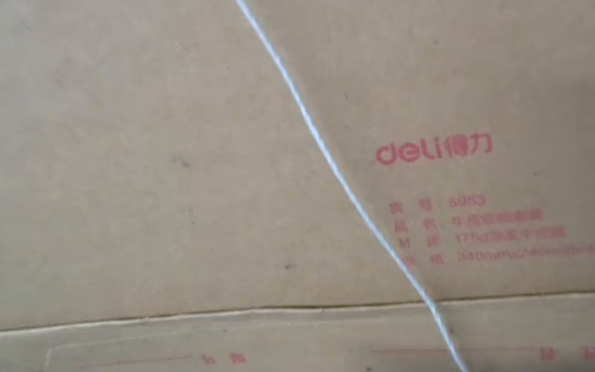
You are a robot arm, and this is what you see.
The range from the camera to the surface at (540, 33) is 0.078 m.
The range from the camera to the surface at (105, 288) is 0.167 m.
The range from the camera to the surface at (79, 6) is 0.107 m.
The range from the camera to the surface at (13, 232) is 0.162 m.
